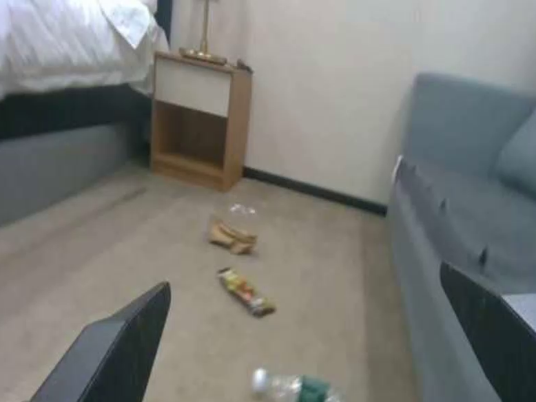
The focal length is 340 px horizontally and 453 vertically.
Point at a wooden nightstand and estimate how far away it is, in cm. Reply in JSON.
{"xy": [214, 88], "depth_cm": 153.7}
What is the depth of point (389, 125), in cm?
174.3
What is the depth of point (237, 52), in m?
1.81
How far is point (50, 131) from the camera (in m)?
1.17
